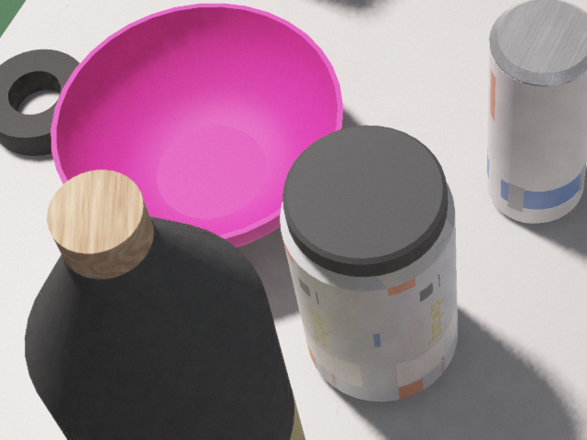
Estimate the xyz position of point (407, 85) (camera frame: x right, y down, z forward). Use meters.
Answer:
(0.068, -0.079, 0.820)

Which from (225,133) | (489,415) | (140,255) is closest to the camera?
(140,255)

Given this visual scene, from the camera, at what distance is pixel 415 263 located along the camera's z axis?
0.609 m

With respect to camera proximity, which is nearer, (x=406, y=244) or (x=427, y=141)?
(x=406, y=244)

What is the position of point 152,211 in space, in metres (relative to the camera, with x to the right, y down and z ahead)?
(-0.080, -0.005, 0.787)

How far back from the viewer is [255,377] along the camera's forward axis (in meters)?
0.476

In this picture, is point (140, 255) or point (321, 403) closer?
point (140, 255)

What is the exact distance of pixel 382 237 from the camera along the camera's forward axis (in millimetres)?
599

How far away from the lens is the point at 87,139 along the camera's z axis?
0.787 metres

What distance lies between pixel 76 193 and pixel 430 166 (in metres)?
0.228

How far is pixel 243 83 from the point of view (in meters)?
0.814

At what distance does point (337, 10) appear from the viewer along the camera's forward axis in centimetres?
85.6

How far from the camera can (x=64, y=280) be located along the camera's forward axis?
44.5 centimetres

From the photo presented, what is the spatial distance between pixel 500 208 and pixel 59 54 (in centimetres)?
28.2

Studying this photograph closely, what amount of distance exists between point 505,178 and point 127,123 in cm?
22.5

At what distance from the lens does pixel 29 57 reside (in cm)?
83.9

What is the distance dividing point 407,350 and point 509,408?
0.252 ft

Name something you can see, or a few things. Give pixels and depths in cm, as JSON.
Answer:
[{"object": "can", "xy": [537, 110], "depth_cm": 66.8}, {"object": "jar", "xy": [372, 260], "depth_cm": 59.5}]
